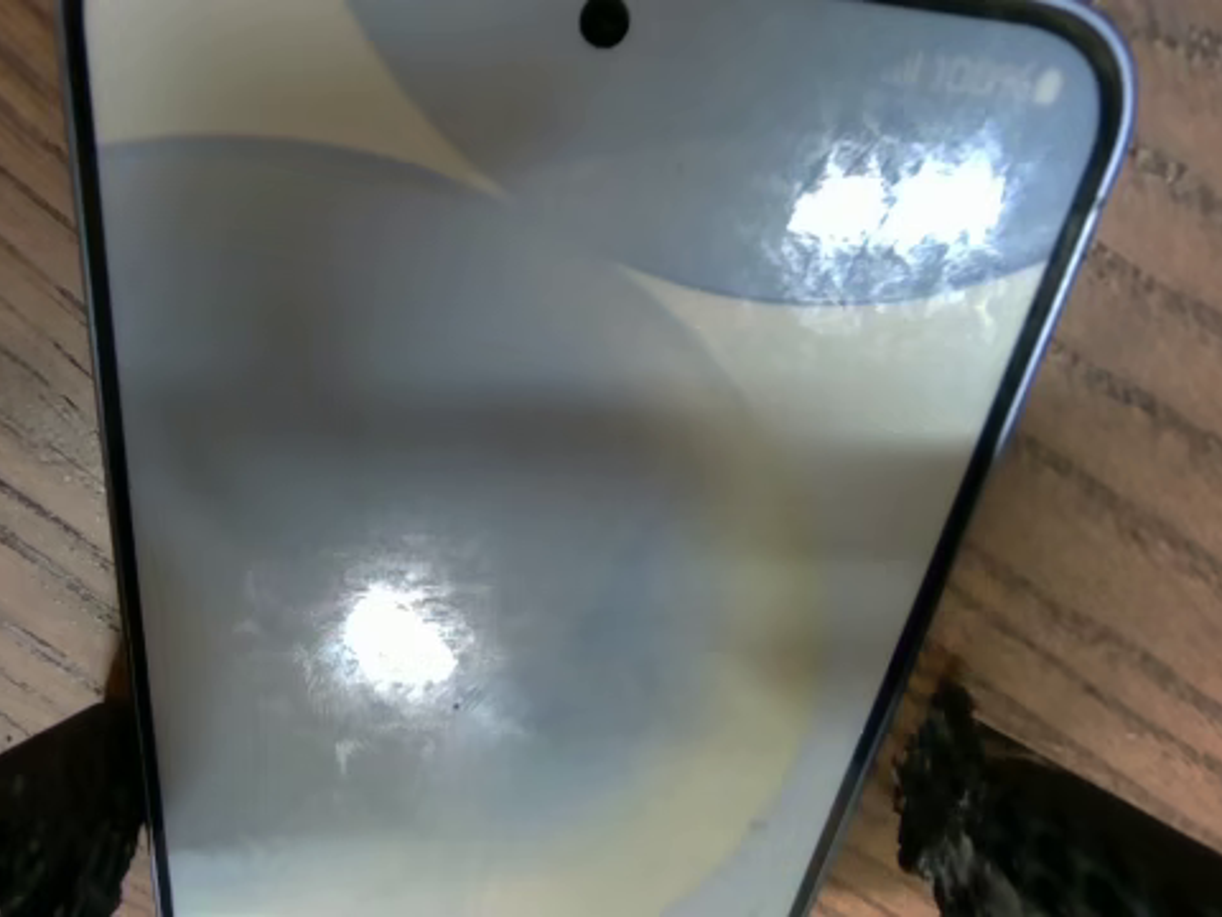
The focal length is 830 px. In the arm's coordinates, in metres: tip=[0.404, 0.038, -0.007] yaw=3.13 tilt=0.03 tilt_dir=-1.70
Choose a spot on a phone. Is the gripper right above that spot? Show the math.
Phone: at (579, 278)
Spot straight below the gripper: (531, 752)
Offset right in the picture ≈ 0.004 m
Offset up in the picture ≈ 0.055 m
Picture right, in the arm's axes = (cos(yaw), sin(yaw)) = (cos(3.13), sin(3.13)) = (-1.000, 0.012)
Picture up, in the arm's axes = (-sin(yaw), cos(yaw)) = (-0.012, -1.000)
Move = offset right * picture right + offset up * picture up = 0.004 * (-1.000, 0.012) + 0.055 * (-0.012, -1.000) = (-0.005, -0.055) m
Goal = tip + move = (0.404, 0.038) + (-0.005, -0.055) = (0.399, -0.017) m
Length of the move = sqrt((-0.005)^2 + (-0.055)^2) = 0.055 m
Lined up (within 0.02 m)? 0.055 >= 0.02, so no
